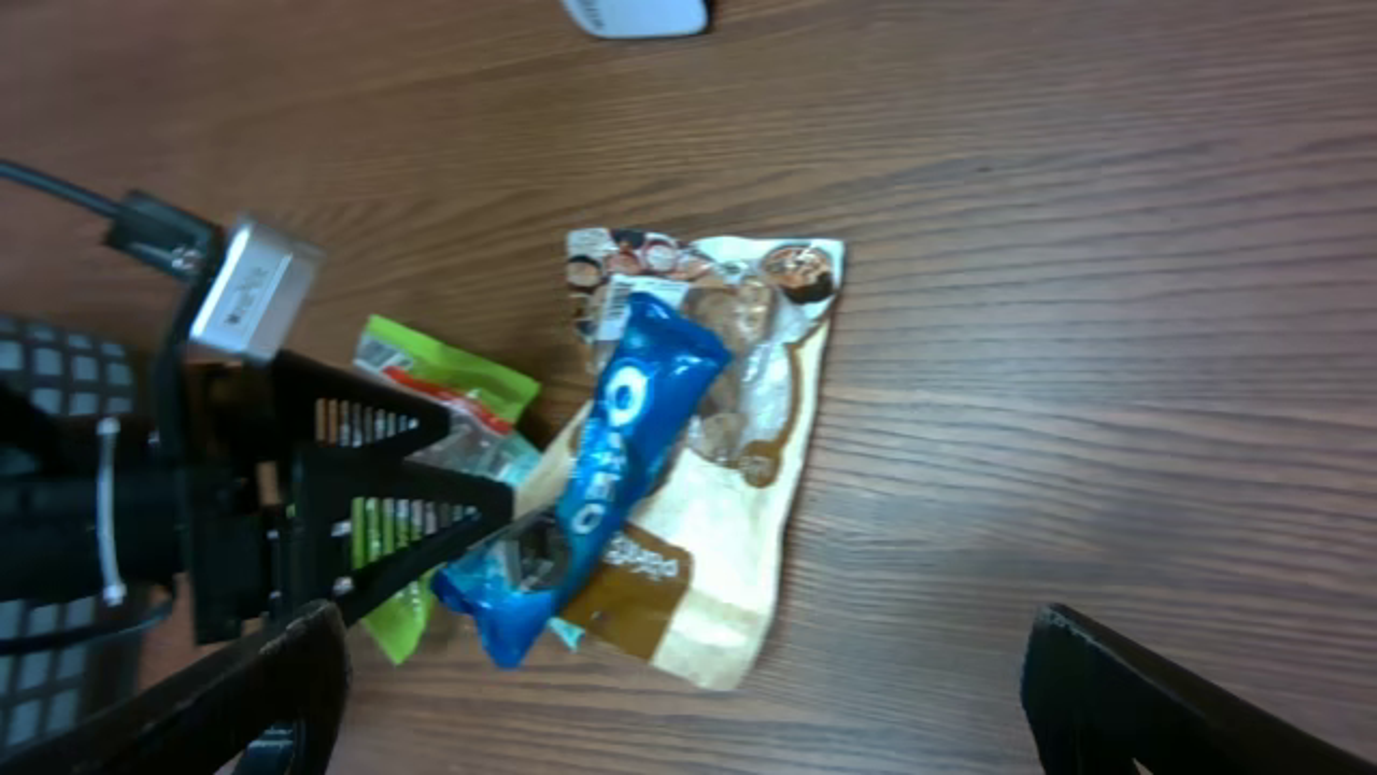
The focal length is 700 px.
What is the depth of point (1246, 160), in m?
0.307
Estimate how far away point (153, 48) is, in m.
0.650
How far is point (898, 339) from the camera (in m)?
0.356
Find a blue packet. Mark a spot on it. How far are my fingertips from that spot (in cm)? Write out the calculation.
Where the fingertips would meet: pixel (680, 640), depth ≈ 9.5 cm
Blue packet: pixel (513, 582), depth ≈ 33.3 cm
Ahead = object depth − fingertip depth = 33.3 − 9.5 = 23.8 cm
Right of the fingertips ≈ -8.1 cm
Down from the fingertips ≈ 6.0 cm
Distance = √(ahead² + right² + down²) = √(23.8² + (-8.1)² + 6.0²) = 25.8 cm
